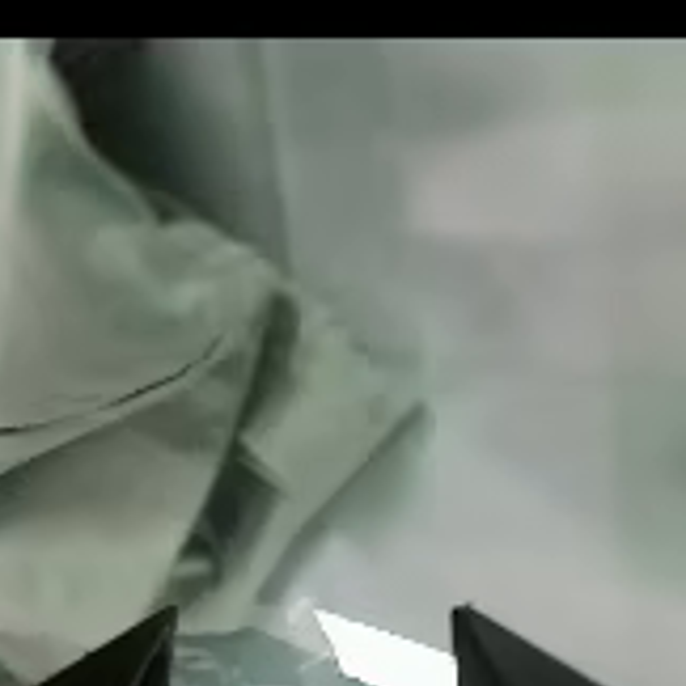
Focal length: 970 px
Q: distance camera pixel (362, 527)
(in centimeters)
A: Approximately 20.4 cm.
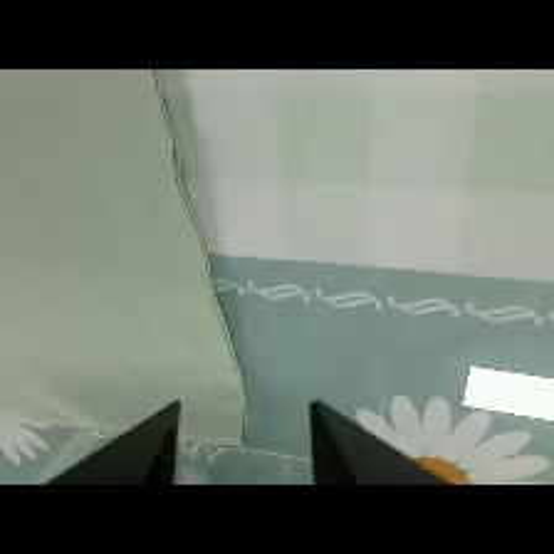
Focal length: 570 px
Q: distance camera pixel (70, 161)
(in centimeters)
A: Approximately 29.5 cm.
